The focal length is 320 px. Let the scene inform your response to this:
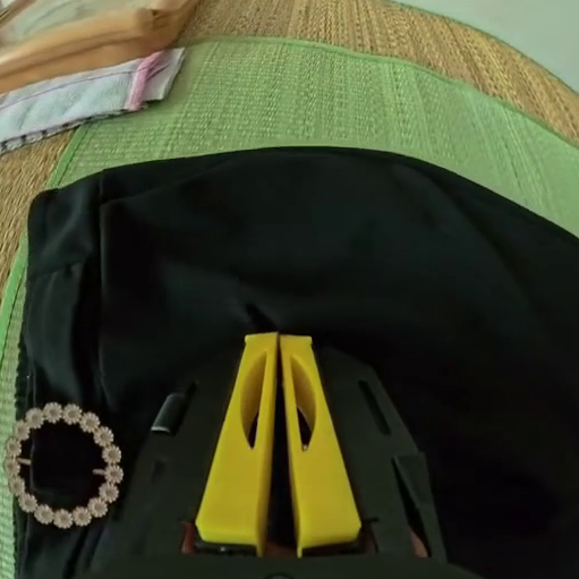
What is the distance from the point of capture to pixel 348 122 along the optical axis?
37.3cm

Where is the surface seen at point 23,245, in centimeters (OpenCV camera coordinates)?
(-27.9, -6.0, 26.7)

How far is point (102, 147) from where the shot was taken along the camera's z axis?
1.055 ft

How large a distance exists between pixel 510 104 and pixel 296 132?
470 mm

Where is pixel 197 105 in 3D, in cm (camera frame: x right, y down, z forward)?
(-11.0, -23.2, 35.7)

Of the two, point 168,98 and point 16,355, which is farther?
point 168,98

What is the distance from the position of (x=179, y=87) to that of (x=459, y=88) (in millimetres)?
446

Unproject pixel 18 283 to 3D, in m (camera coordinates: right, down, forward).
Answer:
(-0.271, -0.019, 0.251)

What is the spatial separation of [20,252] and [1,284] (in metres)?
0.040

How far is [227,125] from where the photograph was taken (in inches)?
13.72

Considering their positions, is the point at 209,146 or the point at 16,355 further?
the point at 209,146

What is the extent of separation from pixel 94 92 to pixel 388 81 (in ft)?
1.324

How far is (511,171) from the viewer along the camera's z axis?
1.304 feet

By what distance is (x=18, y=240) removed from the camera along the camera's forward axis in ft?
0.886

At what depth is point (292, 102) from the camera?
37.6 centimetres

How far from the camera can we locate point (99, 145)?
0.323 m

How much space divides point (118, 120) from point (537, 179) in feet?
1.972

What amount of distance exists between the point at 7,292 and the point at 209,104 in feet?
1.026

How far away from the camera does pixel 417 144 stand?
377mm

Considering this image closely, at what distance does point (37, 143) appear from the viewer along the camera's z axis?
1.055 ft
